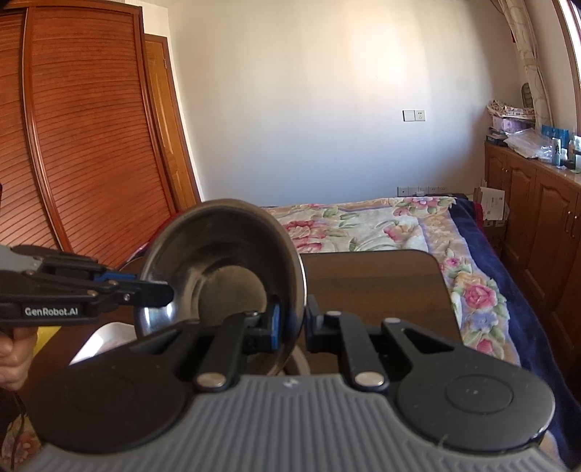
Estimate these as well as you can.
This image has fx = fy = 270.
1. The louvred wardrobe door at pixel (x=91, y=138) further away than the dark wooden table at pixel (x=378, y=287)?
Yep
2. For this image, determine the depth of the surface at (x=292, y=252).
0.130 meters
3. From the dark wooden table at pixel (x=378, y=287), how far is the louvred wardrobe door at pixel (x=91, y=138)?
1.178 meters
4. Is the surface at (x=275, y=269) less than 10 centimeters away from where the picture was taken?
Nope
